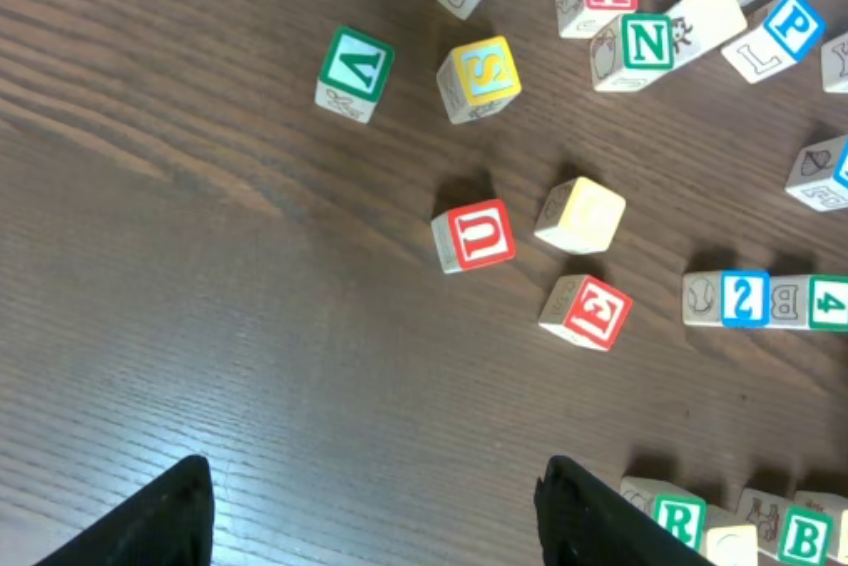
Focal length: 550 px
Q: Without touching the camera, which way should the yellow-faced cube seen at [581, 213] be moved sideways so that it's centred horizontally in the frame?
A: left
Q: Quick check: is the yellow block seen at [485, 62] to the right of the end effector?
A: yep
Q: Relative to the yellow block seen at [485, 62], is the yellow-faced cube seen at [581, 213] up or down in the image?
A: down
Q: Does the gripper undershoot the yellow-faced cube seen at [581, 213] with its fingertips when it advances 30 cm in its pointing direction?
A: nope
